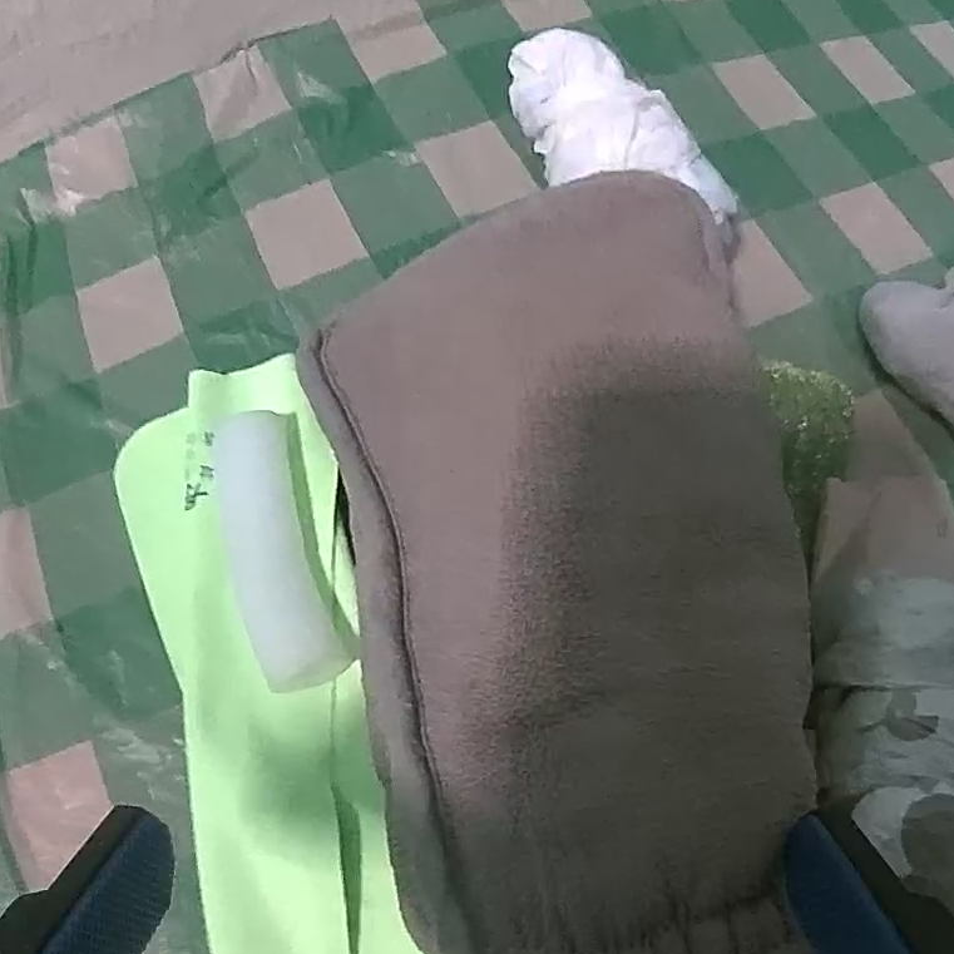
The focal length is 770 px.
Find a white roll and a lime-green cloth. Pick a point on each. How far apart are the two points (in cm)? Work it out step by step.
White roll: at (272, 549), depth ≈ 17.9 cm
Lime-green cloth: at (260, 789), depth ≈ 16.7 cm
Gap across the image ≈ 5.5 cm
Depth gap = 17.9 - 16.7 = 1.2 cm
Distance = sqrt(gap across the image^2 + depth gap^2) = sqrt(5.5^2 + 1.2^2) = 5.6 cm
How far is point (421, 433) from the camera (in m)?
0.16
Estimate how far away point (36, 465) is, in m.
0.19
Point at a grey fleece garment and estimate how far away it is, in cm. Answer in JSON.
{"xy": [571, 624], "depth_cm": 12.1}
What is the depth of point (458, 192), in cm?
21.8
